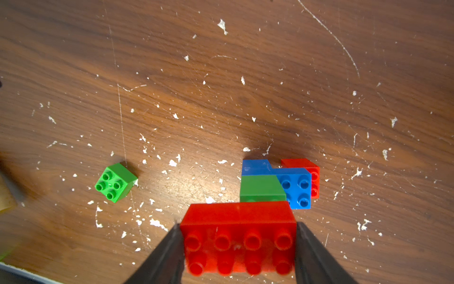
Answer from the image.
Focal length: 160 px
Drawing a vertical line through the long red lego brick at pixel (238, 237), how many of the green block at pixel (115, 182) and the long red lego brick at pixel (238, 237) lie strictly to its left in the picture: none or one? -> One
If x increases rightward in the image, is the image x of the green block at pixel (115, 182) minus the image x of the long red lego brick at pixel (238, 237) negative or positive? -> Negative
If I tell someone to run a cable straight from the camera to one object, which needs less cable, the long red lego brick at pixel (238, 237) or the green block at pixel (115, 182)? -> The long red lego brick
